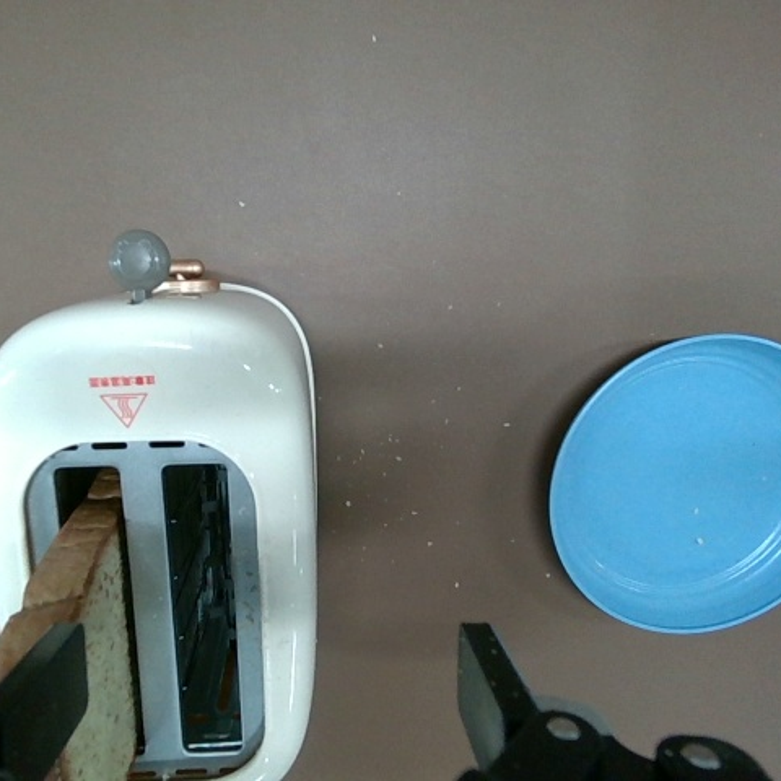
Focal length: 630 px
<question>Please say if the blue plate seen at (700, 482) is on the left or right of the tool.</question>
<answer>right</answer>
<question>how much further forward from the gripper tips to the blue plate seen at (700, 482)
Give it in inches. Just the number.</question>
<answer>9.8</answer>
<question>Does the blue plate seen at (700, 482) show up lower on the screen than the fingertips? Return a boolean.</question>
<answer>false</answer>
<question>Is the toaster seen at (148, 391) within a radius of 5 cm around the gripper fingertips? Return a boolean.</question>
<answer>false</answer>
